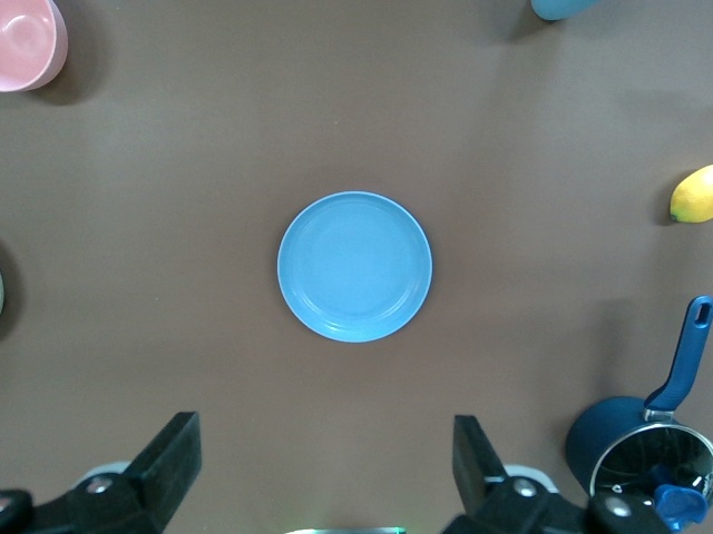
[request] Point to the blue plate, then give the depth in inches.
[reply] 353,265, 22.7 inches
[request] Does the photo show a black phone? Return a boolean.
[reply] false
